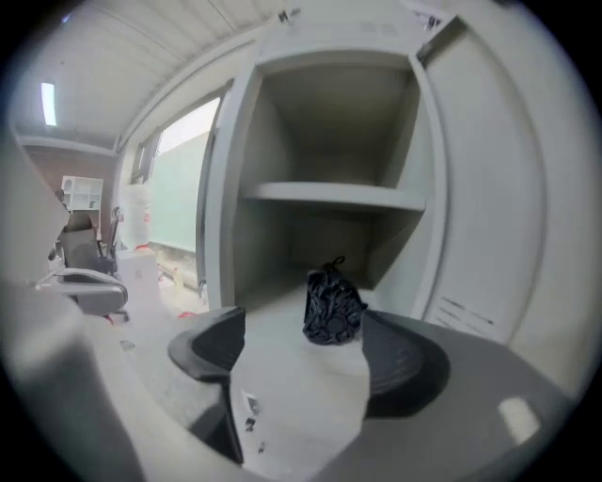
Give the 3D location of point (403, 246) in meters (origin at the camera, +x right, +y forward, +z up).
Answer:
(0.176, 0.213, -0.009)

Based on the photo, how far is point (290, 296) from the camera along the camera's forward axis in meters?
0.301

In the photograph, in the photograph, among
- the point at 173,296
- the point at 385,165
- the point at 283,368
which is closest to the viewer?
the point at 283,368

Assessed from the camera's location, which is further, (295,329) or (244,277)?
(244,277)

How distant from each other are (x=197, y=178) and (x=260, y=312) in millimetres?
1484

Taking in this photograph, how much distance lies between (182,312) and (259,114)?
4.416 ft

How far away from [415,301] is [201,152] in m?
1.758

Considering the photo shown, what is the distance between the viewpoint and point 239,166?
17.6 cm

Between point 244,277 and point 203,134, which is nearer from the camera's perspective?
point 244,277

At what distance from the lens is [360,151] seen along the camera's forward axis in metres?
0.428

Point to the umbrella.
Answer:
(330, 305)

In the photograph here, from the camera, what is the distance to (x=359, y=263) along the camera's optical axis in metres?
0.515

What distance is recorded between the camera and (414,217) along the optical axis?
0.185m

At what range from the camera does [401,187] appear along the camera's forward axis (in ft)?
0.790

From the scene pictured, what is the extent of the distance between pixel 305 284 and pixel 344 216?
28.6 centimetres

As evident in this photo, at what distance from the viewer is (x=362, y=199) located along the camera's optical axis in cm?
17.6

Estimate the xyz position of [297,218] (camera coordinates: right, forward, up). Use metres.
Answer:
(-0.013, 0.548, 0.085)

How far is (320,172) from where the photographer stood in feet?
1.664
